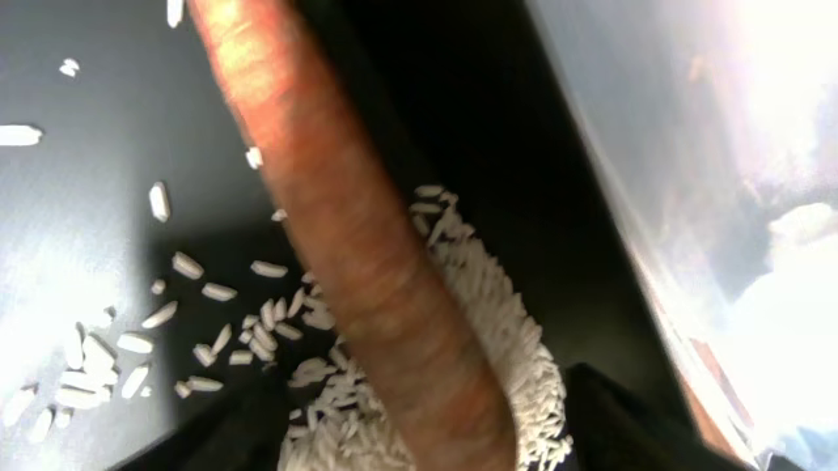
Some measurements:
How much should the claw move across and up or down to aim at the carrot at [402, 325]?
That's 3 mm left and 23 mm up.

